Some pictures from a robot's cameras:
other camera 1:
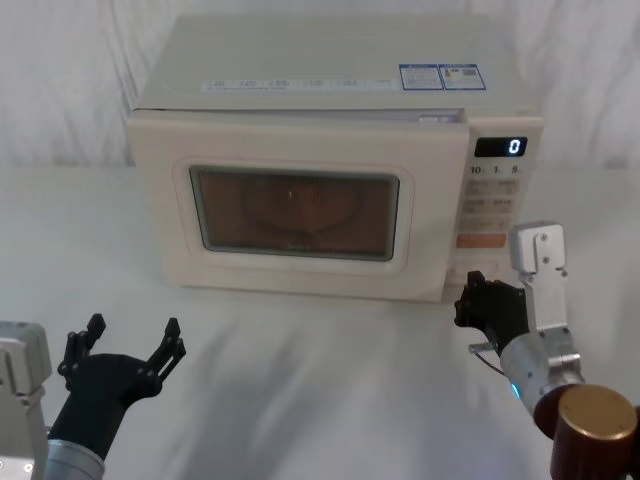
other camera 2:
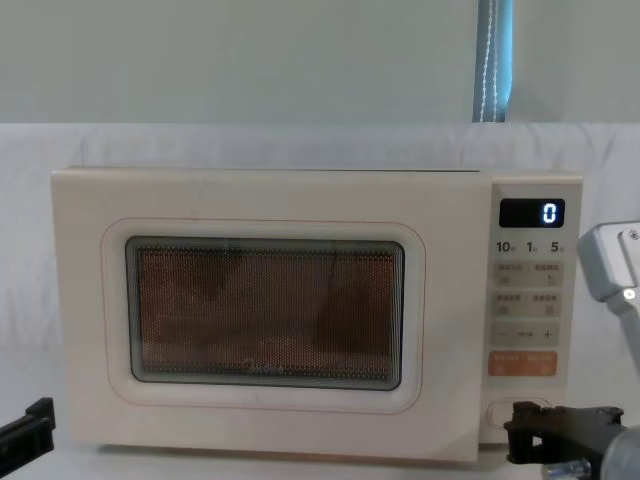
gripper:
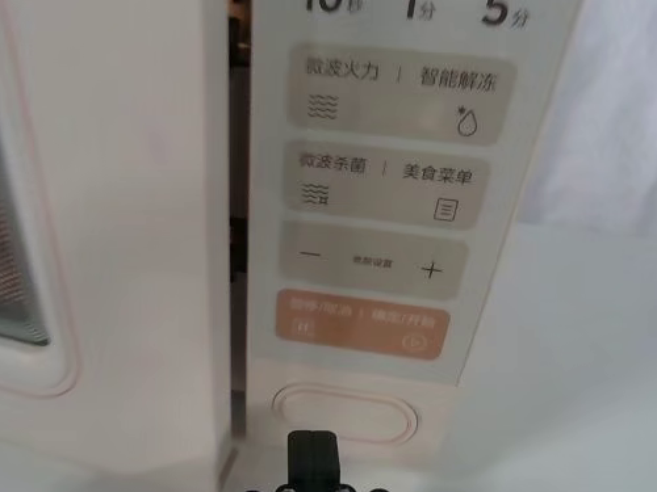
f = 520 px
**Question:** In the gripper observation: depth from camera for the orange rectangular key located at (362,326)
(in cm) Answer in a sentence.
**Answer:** It's 17.9cm away.

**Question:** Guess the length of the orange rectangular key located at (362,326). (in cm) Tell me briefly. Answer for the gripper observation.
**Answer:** Approximately 5.8cm.

